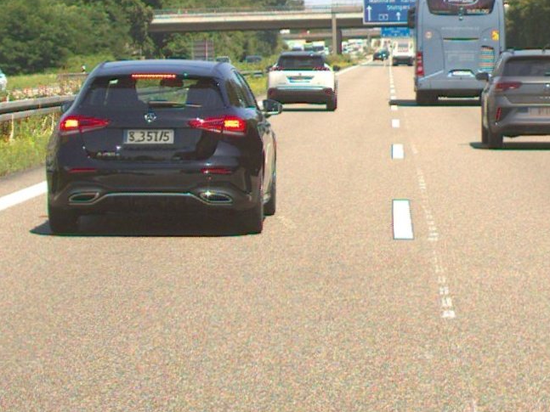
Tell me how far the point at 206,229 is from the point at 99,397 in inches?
467

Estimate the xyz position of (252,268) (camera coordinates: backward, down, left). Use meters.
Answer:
(-20.28, 0.44, 0.16)

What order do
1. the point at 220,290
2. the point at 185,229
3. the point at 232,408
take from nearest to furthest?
the point at 232,408, the point at 220,290, the point at 185,229

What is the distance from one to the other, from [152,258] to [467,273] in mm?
2656

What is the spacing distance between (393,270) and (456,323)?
12.7 feet

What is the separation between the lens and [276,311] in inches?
669

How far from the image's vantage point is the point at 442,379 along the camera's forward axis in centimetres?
1357

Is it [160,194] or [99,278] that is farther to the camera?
[160,194]

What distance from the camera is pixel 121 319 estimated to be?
16.5m

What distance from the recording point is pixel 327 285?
18.7 metres

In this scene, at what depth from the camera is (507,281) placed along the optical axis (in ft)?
62.5

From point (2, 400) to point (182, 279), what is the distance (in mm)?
6846

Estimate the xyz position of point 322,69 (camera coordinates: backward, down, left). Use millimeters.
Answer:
(-73048, -3411, -1195)

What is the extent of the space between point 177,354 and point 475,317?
2503mm

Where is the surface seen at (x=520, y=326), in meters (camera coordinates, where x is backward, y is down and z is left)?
(-15.93, 0.66, -1.34)

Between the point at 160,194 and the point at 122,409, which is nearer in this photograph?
the point at 122,409

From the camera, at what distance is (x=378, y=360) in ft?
46.5

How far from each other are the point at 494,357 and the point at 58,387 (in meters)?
2.40

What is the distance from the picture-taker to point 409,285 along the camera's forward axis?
18729 mm

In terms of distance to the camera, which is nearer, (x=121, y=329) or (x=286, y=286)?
(x=121, y=329)

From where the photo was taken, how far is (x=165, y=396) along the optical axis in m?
12.8

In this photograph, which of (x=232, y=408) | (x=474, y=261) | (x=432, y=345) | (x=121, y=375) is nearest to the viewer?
(x=232, y=408)

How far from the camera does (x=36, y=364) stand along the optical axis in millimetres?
14084
